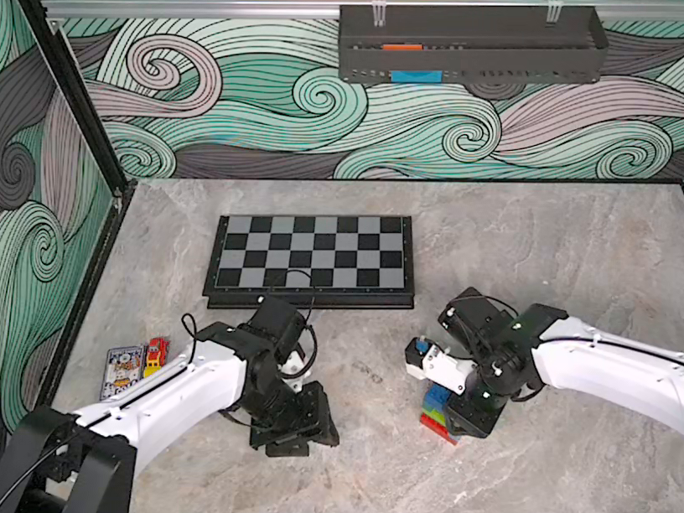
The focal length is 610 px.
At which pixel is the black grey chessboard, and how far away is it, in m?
(335, 261), 1.062 m
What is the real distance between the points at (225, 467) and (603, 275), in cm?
71.0
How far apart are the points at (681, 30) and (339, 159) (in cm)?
65.9
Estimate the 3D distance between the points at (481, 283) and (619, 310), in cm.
23.6
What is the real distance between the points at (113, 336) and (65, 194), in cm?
28.0
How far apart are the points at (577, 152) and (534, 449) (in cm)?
61.1
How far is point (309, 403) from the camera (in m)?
0.77
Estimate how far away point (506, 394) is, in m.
0.74
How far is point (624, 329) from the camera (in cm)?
101.6
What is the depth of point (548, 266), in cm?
110.4
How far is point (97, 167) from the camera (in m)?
1.21
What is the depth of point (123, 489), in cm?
44.8
